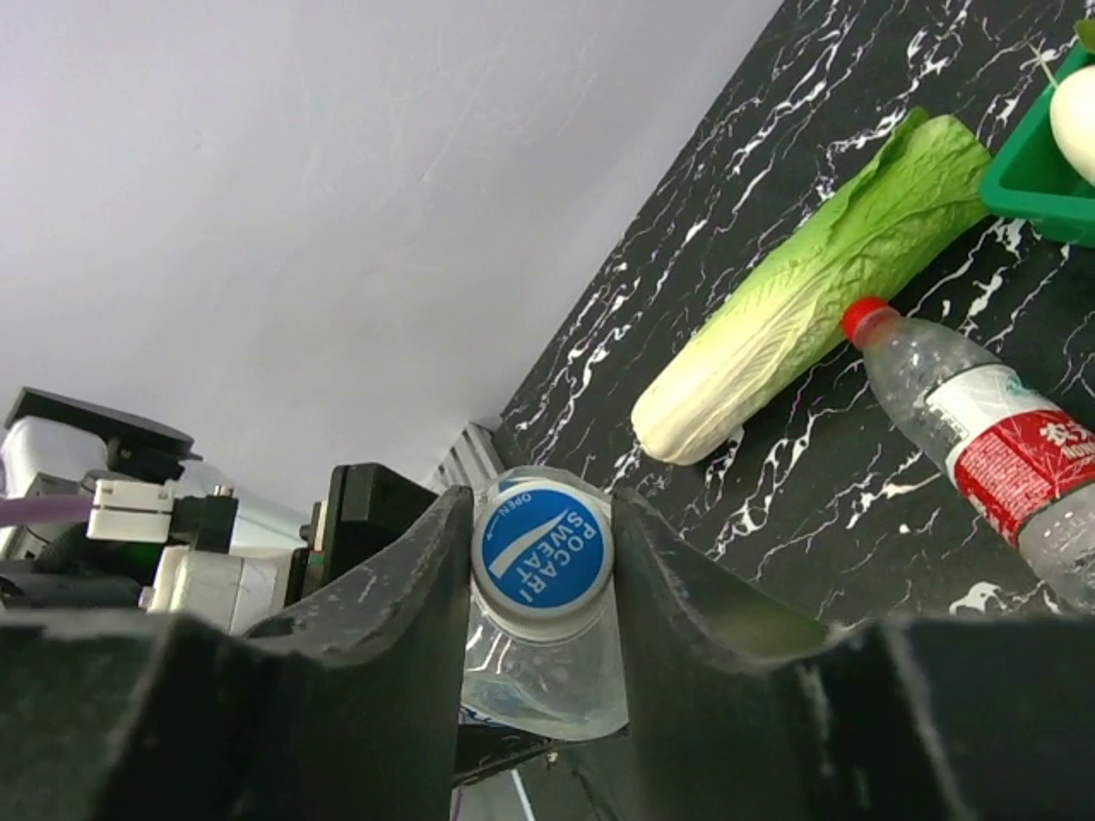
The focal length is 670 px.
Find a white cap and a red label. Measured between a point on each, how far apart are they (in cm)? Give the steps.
White cap: at (541, 546), depth ≈ 12.7 cm
Red label: at (1035, 454), depth ≈ 30.5 cm
Difference in the image plane ≈ 22.5 cm
Depth difference = 30.5 − 12.7 = 17.8 cm
Distance = √(difference in the image plane² + depth difference²) = √(22.5² + 17.8²) = 28.7 cm
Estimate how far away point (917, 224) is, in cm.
41.1
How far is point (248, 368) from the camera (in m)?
0.750
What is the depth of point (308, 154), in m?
0.665
